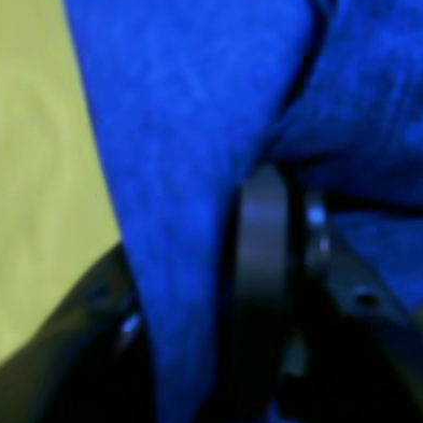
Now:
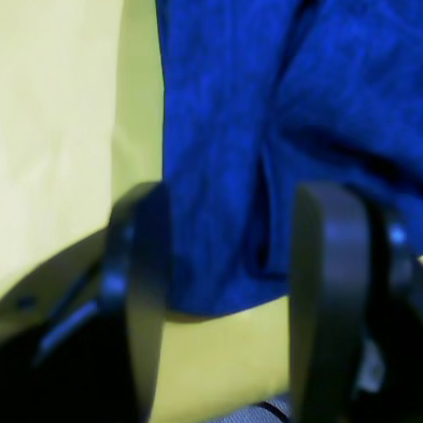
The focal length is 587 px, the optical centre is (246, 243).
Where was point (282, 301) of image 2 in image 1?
hidden
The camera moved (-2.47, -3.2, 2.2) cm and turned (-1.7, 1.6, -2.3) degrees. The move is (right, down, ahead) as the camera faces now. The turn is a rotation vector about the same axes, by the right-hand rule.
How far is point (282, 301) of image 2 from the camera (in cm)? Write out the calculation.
Same point in image 1: hidden, so can't triangulate
Estimated depth ≈ 19.0 cm
